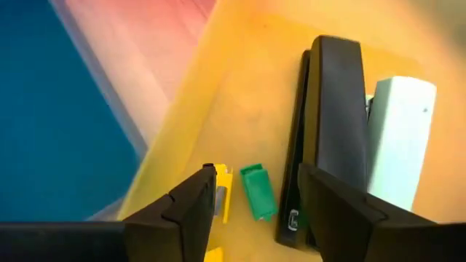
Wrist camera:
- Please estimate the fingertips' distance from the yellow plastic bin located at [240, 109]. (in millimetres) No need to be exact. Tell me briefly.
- I'd put it at 98 millimeters.
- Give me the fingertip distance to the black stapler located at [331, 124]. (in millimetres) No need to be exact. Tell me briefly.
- 61 millimeters from the fingertips.
